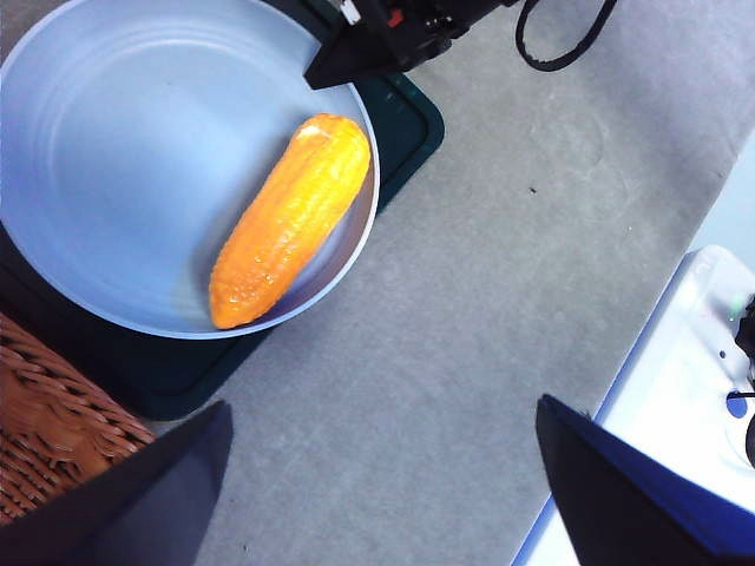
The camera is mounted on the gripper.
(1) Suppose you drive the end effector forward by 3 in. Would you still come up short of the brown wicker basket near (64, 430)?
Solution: Yes
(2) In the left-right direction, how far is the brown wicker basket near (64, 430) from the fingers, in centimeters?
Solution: Left 14.6 cm
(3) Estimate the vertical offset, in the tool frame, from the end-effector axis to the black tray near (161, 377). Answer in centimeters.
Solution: Down 7.9 cm
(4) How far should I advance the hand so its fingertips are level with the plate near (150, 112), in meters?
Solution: 0.230 m
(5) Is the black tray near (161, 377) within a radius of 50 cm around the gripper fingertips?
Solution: Yes
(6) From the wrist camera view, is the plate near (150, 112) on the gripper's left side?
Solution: Yes
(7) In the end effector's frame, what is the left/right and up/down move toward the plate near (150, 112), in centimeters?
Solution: Left 14.1 cm, up 5.4 cm
